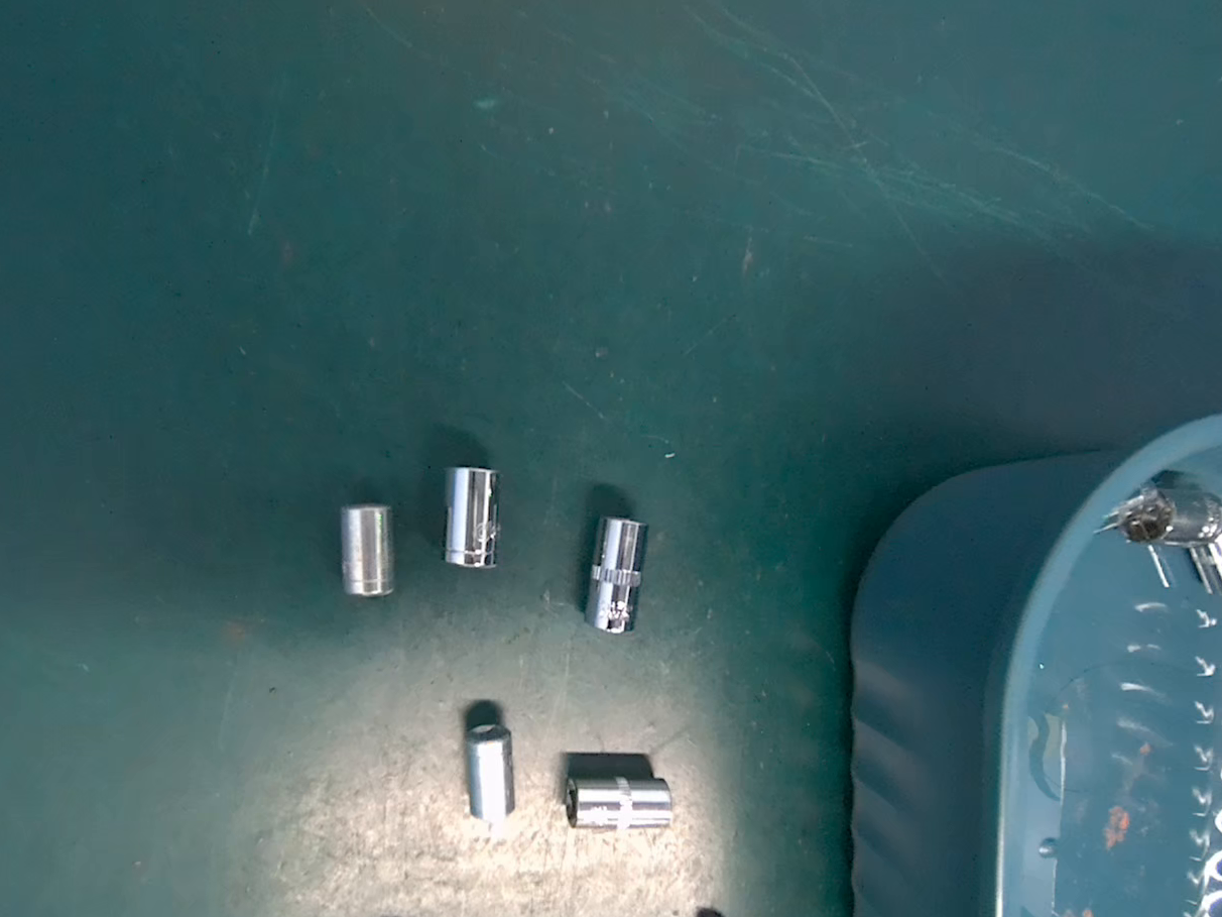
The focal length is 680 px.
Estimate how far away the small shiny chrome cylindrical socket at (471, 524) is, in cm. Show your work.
Physical size ≈ 2.1 cm
Edge pixels: (470, 567), (473, 467)
Size in the image = √((473 - 470)² + (567 - 467)²) = 100 px
Distance = focal length · physical size / size in the image = 680 · 2.1 / 100 = 14.3 cm
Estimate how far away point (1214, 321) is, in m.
0.198
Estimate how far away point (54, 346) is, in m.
0.139
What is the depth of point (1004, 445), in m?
0.188
